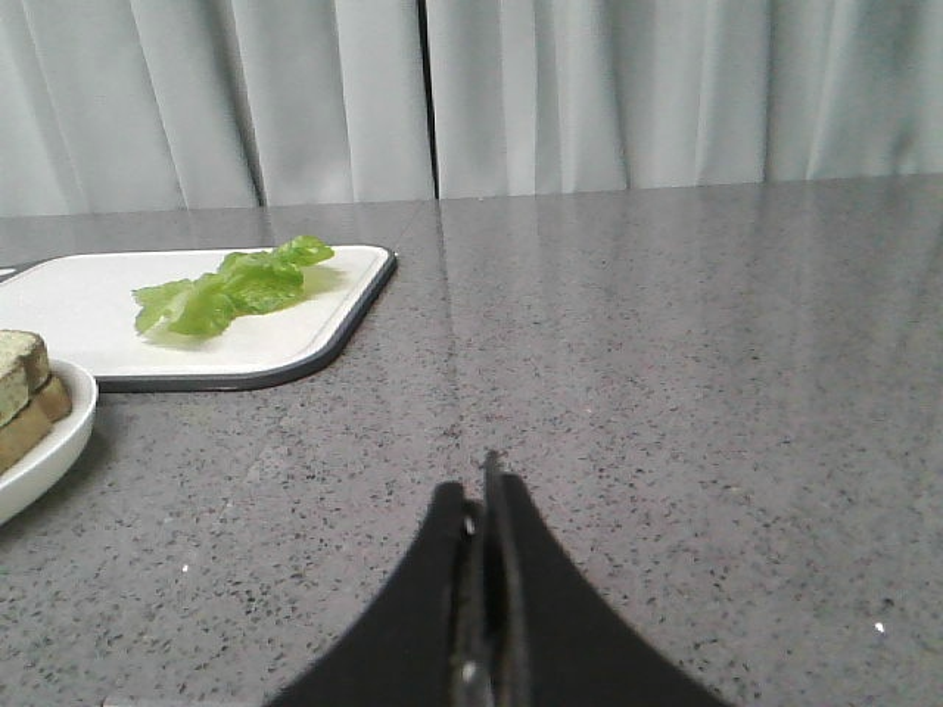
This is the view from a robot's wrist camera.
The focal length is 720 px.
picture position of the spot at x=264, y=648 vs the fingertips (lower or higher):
lower
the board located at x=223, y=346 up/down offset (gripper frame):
down: 0.08 m
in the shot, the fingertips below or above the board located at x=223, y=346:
below
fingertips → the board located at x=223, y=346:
0.34 m
